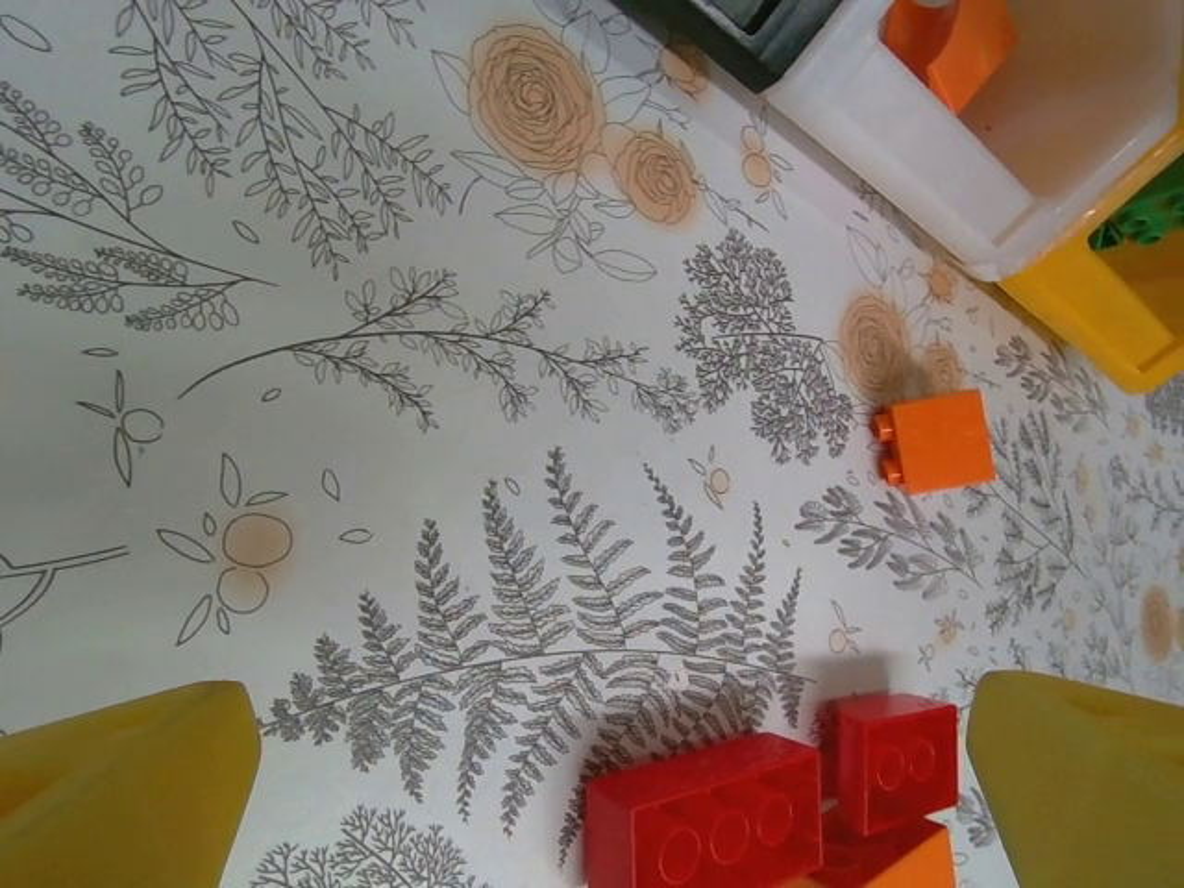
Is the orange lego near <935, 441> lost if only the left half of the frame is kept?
yes

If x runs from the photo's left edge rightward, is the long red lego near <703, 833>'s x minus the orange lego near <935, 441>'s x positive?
no

